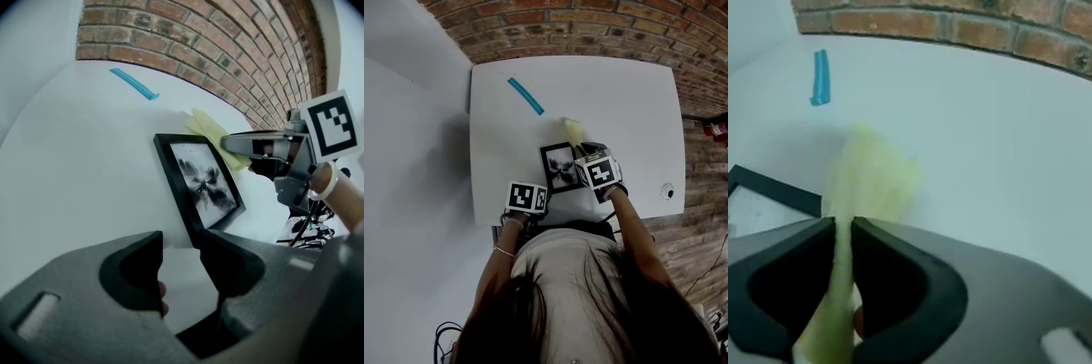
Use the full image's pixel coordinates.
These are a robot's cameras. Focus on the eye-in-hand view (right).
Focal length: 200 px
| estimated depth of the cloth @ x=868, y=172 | 134 mm |
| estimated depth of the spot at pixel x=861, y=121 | 193 mm |
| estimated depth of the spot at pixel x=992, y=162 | 179 mm |
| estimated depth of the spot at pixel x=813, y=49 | 290 mm |
